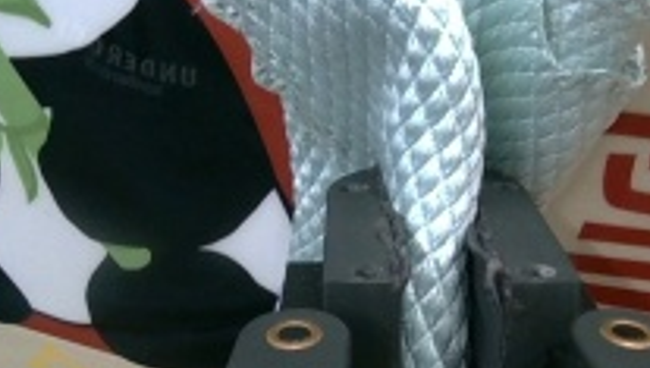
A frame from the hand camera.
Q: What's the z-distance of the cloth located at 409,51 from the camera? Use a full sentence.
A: The z-distance from the camera to the cloth located at 409,51 is 8.3 centimeters.
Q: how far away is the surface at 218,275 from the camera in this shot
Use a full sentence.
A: From where the picture was taken, the surface at 218,275 is about 13.8 centimeters away.
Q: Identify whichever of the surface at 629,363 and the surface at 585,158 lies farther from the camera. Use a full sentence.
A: When the surface at 629,363 and the surface at 585,158 are compared by camera distance, the farther is the surface at 585,158.
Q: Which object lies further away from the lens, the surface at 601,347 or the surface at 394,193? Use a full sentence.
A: Of the two, the surface at 601,347 and the surface at 394,193, the farther is the surface at 394,193.
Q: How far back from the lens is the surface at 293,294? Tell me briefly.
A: The depth of the surface at 293,294 is 8.6 centimeters.
